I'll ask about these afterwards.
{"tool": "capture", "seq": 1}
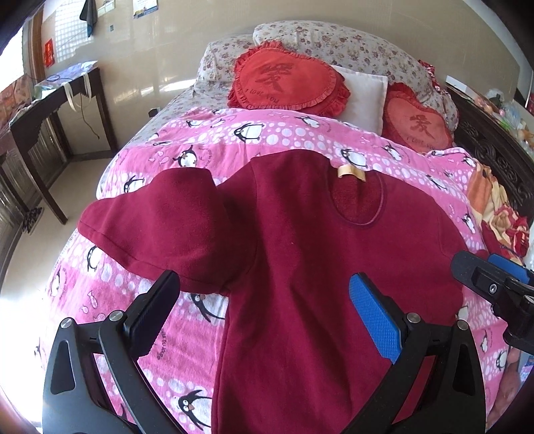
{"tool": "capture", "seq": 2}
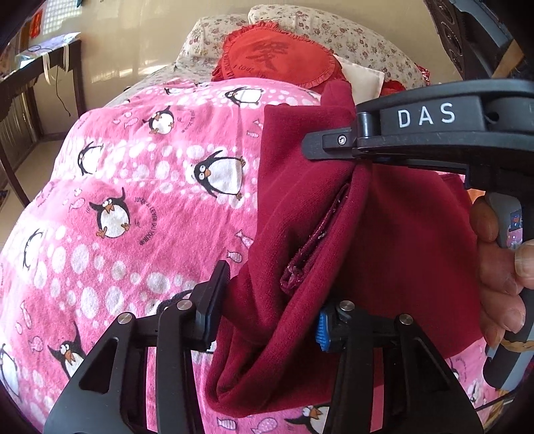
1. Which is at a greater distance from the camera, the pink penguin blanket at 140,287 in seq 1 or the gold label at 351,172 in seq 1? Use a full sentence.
Of the pink penguin blanket at 140,287 in seq 1 and the gold label at 351,172 in seq 1, the one sitting further away is the gold label.
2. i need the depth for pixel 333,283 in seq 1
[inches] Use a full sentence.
From the lens, pixel 333,283 in seq 1 is about 8.4 inches away.
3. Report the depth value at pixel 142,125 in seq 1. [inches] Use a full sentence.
Measured from the camera, pixel 142,125 in seq 1 is 48.6 inches away.
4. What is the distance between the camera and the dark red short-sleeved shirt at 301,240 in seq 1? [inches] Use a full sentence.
As far as I can tell, the dark red short-sleeved shirt at 301,240 in seq 1 is 9.0 inches from the camera.
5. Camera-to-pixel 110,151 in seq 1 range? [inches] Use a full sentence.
Along the camera's viewing axis, pixel 110,151 in seq 1 is 53.0 inches out.
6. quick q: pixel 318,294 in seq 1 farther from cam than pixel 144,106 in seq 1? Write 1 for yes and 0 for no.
0
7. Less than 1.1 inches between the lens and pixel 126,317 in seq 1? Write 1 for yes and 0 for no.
0
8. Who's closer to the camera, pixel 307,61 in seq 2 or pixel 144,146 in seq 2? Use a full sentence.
Depth-wise, of pixel 307,61 in seq 2 and pixel 144,146 in seq 2, the nearer is pixel 144,146 in seq 2.
